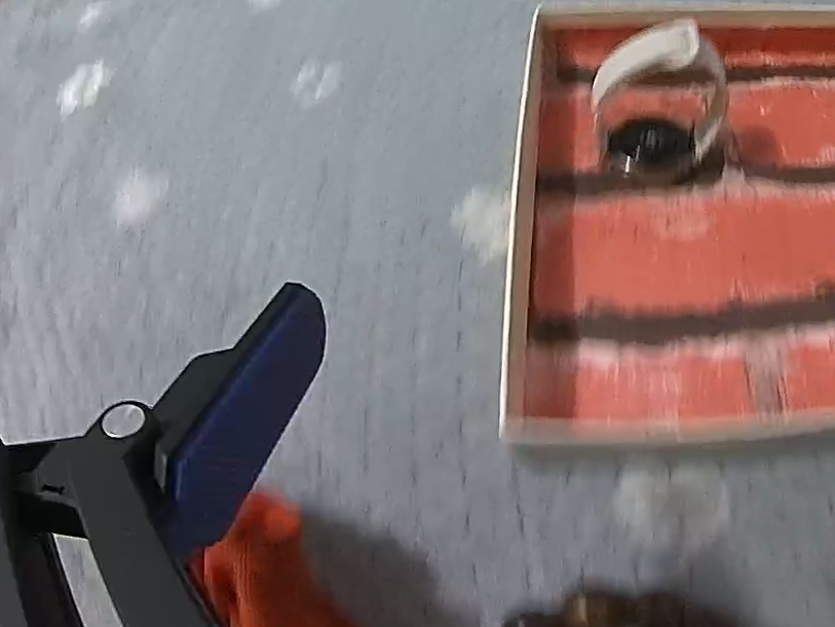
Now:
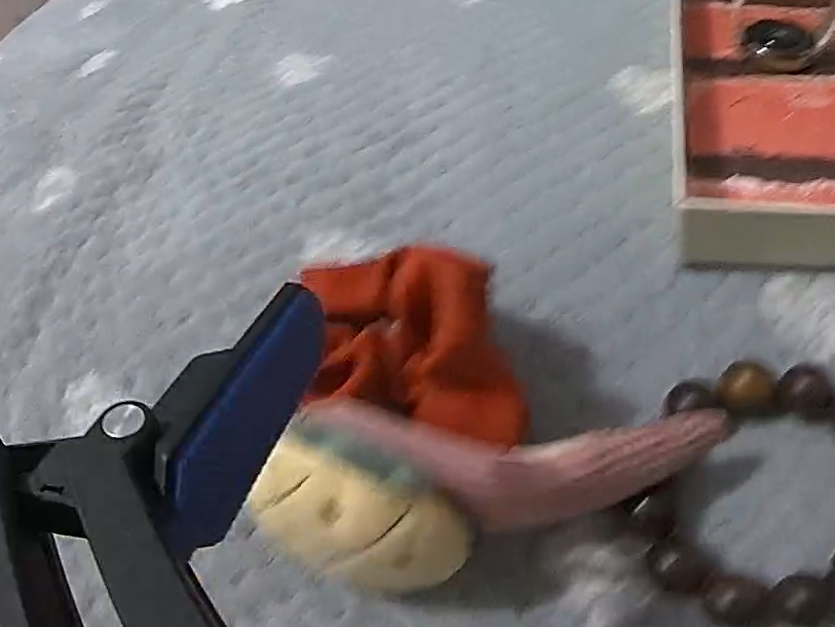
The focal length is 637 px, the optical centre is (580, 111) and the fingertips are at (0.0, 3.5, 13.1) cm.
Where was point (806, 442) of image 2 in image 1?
out of view
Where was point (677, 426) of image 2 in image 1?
out of view
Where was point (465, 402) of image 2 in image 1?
out of view
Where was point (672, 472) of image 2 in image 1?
out of view
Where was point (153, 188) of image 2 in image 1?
[12, 349]
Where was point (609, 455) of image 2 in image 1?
out of view
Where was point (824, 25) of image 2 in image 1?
[706, 120]
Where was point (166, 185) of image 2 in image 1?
[23, 346]
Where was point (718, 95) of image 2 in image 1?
[575, 227]
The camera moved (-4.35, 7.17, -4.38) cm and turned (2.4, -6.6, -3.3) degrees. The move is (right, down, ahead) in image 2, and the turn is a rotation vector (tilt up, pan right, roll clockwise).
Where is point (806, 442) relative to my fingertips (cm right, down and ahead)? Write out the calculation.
Same point in image 1: out of view, so can't triangulate
Estimated depth ~ 17.8 cm
Right of the camera ~ 7.4 cm
Down from the camera ~ 10.8 cm
From the fingertips = (right, down, depth) - fingertips = (7.4, 10.8, 17.8) - (0.0, 3.5, 13.1) = (7.4, 7.3, 4.7) cm
If I closed now, would that point be between the fingertips? no
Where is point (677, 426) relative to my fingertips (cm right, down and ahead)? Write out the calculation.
Same point in image 1: out of view, so can't triangulate
Estimated depth ~ 15.6 cm
Right of the camera ~ 2.6 cm
Down from the camera ~ 8.5 cm
From the fingertips = (right, down, depth) - fingertips = (2.6, 8.5, 15.6) - (0.0, 3.5, 13.1) = (2.6, 5.0, 2.5) cm
If I closed now, would that point be between the fingertips? no
